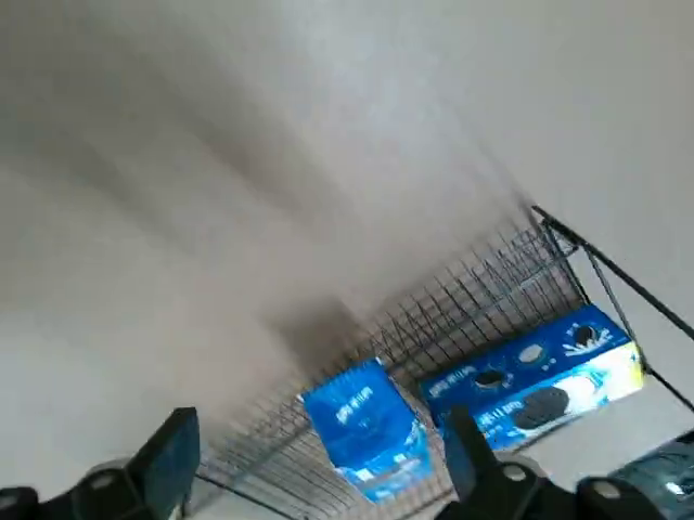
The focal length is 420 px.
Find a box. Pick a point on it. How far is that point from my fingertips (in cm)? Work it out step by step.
Where the fingertips would meet: pixel (325, 408), depth ≈ 15.6 cm
Box: pixel (577, 363), depth ≈ 33.4 cm
Forward = object depth - fingertip depth = 33.4 - 15.6 = 17.8 cm
Right of the fingertips ≈ 19.2 cm
Down from the fingertips ≈ 2.7 cm
Distance = √(forward² + right² + down²) = √(17.8² + 19.2² + 2.7²) = 26.3 cm
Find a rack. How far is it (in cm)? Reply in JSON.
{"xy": [514, 282], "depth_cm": 36.2}
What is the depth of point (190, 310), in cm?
32.8
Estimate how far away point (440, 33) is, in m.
0.258
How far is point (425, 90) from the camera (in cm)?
27.4
